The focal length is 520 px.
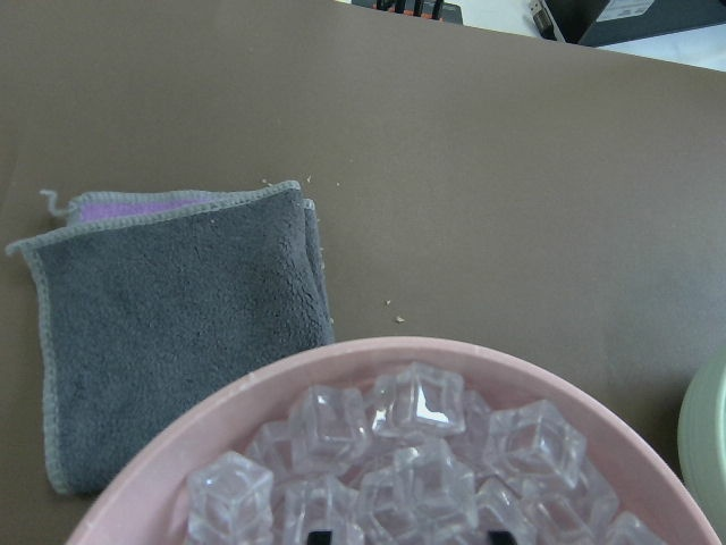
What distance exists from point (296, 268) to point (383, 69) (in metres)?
0.141

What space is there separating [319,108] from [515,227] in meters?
0.128

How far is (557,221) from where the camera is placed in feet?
0.964

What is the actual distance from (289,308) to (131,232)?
8.3cm

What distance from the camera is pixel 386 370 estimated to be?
0.569 feet

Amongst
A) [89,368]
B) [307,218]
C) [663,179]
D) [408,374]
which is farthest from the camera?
[663,179]

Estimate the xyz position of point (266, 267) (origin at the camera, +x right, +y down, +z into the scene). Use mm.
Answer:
(-46, -2, 247)

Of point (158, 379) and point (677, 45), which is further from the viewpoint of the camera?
point (677, 45)

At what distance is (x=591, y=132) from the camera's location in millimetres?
317

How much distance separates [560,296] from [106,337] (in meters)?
0.225

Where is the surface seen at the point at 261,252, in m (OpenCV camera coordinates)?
(-0.049, -0.009, 0.250)

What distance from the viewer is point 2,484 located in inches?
8.52

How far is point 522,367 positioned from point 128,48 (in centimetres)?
26.7

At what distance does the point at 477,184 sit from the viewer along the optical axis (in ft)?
0.965

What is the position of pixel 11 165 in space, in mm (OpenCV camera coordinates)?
(-175, -52, 259)

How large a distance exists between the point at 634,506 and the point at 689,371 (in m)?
0.140

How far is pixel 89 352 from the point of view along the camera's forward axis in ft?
0.749

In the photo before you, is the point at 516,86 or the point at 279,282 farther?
the point at 516,86

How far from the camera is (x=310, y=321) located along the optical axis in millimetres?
238

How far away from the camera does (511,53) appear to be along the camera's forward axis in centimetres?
32.7

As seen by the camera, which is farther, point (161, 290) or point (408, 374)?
point (161, 290)

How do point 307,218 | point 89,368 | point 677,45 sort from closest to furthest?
point 89,368 < point 307,218 < point 677,45

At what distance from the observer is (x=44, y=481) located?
0.718 ft
